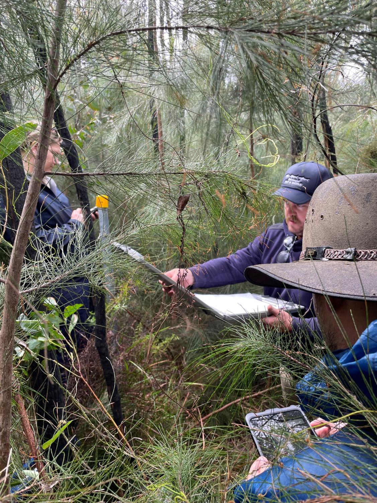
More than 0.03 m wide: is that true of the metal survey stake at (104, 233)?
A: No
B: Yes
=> B
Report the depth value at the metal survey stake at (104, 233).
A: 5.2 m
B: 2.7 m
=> B
